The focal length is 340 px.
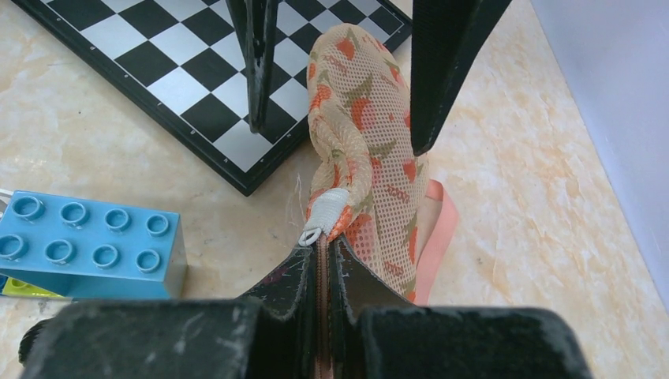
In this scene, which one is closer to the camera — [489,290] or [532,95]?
[489,290]

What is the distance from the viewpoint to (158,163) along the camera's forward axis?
277 millimetres

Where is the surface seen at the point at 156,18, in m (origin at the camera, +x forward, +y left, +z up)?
(0.303, 0.160, 0.156)

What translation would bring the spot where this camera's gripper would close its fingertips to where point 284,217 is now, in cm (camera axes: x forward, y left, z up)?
(14.6, 4.0, -0.2)

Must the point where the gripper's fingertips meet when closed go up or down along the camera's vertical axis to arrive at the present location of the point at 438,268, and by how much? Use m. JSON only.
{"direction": "down", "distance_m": 0.052}

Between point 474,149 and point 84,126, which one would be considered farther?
point 474,149

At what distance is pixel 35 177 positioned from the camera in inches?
9.62

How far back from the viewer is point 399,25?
415mm

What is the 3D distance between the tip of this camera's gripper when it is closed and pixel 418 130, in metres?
0.060

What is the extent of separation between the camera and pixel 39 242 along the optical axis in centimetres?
13.3

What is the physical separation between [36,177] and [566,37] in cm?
71.7

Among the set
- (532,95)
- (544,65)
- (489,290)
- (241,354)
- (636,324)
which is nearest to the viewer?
(241,354)

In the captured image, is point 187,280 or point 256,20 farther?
point 187,280

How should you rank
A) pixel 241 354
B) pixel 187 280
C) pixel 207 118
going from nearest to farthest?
pixel 241 354 → pixel 187 280 → pixel 207 118

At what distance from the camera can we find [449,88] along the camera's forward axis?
122 millimetres

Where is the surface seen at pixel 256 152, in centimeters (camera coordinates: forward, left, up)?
(28.7, 6.6, 3.3)

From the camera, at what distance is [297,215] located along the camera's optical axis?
0.300 m

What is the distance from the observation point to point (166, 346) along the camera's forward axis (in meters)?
0.031

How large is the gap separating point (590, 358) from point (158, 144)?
465mm

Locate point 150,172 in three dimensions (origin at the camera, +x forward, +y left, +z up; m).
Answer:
(0.272, 0.148, 0.016)

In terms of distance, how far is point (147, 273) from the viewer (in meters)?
0.141

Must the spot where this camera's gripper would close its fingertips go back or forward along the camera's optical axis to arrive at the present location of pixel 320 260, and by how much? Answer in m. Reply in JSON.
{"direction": "back", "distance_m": 0.036}

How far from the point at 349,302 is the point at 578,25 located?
2.197ft

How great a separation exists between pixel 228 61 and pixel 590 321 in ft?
1.507

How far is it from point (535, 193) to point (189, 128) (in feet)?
1.280

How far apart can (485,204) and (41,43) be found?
0.446m

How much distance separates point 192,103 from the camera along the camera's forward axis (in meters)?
0.285
